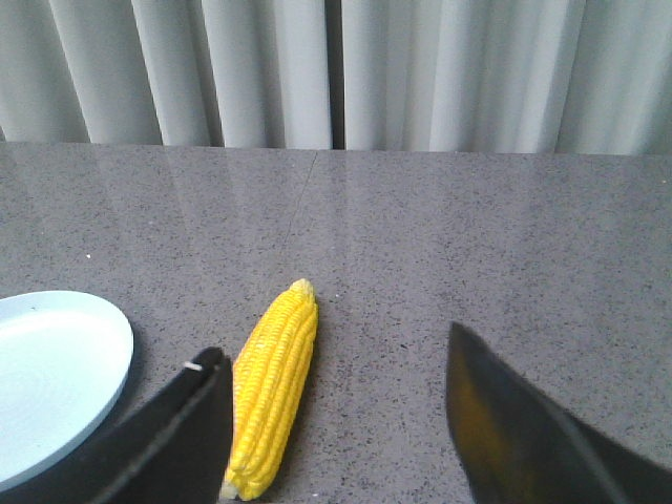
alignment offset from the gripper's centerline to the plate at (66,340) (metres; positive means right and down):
[-0.216, 0.149]
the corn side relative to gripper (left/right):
left
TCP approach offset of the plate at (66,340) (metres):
0.260
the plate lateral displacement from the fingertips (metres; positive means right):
-0.216
